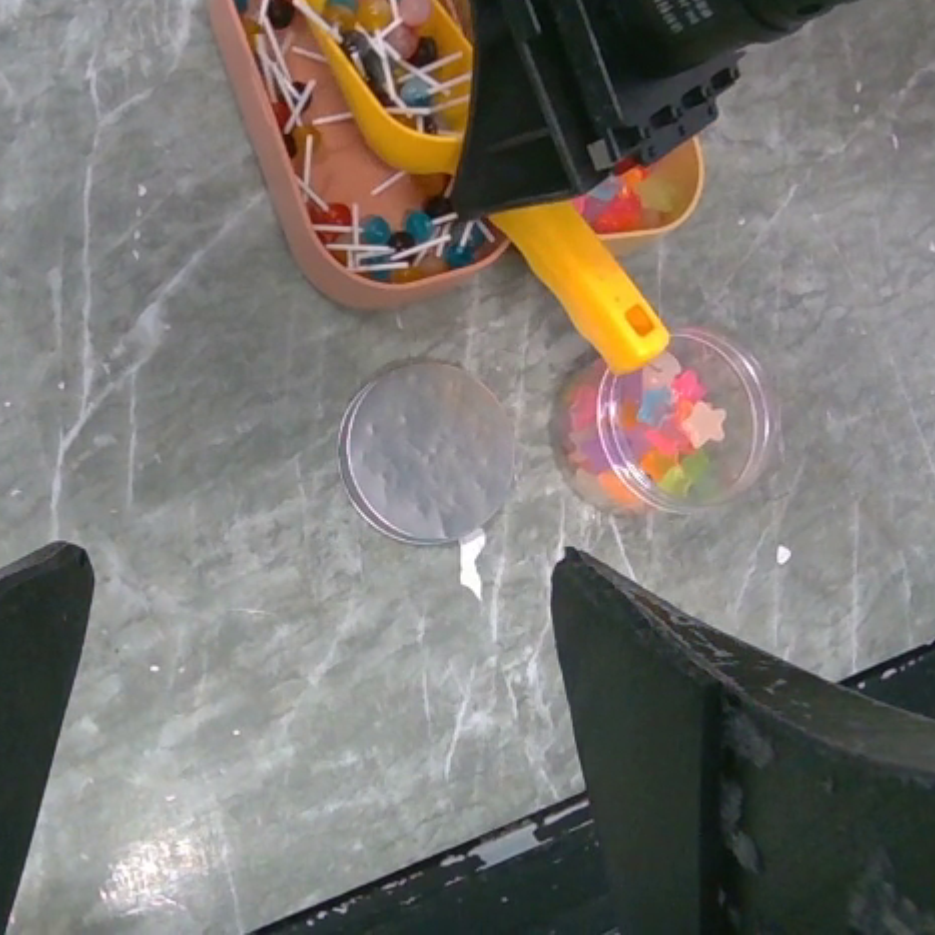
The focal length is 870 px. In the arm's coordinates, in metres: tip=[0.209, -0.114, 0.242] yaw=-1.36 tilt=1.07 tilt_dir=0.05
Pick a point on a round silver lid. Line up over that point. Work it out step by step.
Round silver lid: pixel (427, 429)
Where the gripper would land: (186, 584)
Offset right in the picture ≈ 0.108 m
Offset up in the picture ≈ 0.073 m
Picture right, in the arm's axes = (cos(yaw), sin(yaw)) = (cos(-1.36), sin(-1.36)) = (0.209, -0.978)
Picture up, in the arm's axes = (-sin(yaw), cos(yaw)) = (0.978, 0.209)
Move = offset right · picture right + offset up · picture up = 0.108 · (0.209, -0.978) + 0.073 · (0.978, 0.209) = (0.094, -0.090) m
Target = tip + move = (0.209, -0.114) + (0.094, -0.090) = (0.303, -0.204) m
Length of the move = √(0.094² + (-0.090)²) = 0.130 m
Lined up to begin with (within 0.02 m)? 0.130 ≥ 0.02, so no
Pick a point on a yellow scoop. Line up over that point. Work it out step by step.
Yellow scoop: pixel (569, 259)
Where the gripper would land: (186, 584)
Offset right in the picture ≈ 0.137 m
Offset up in the picture ≈ 0.127 m
Picture right, in the arm's axes = (cos(yaw), sin(yaw)) = (cos(-1.36), sin(-1.36)) = (0.209, -0.978)
Picture up, in the arm's axes = (-sin(yaw), cos(yaw)) = (0.978, 0.209)
Move = offset right · picture right + offset up · picture up = 0.137 · (0.209, -0.978) + 0.127 · (0.978, 0.209) = (0.153, -0.107) m
Target = tip + move = (0.209, -0.114) + (0.153, -0.107) = (0.362, -0.221) m
Length of the move = √(0.153² + (-0.107)²) = 0.187 m
Lined up to begin with (within 0.02 m)? 0.187 ≥ 0.02, so no
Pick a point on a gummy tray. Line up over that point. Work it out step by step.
Gummy tray: pixel (351, 173)
Where the gripper would land: (186, 584)
Offset right in the picture ≈ 0.066 m
Offset up in the picture ≈ 0.189 m
Picture right, in the arm's axes = (cos(yaw), sin(yaw)) = (cos(-1.36), sin(-1.36)) = (0.209, -0.978)
Picture up, in the arm's axes = (-sin(yaw), cos(yaw)) = (0.978, 0.209)
Move = offset right · picture right + offset up · picture up = 0.066 · (0.209, -0.978) + 0.189 · (0.978, 0.209) = (0.199, -0.025) m
Target = tip + move = (0.209, -0.114) + (0.199, -0.025) = (0.408, -0.139) m
Length of the move = √(0.199² + (-0.025)²) = 0.201 m
Lined up to begin with (within 0.02 m)? 0.201 ≥ 0.02, so no
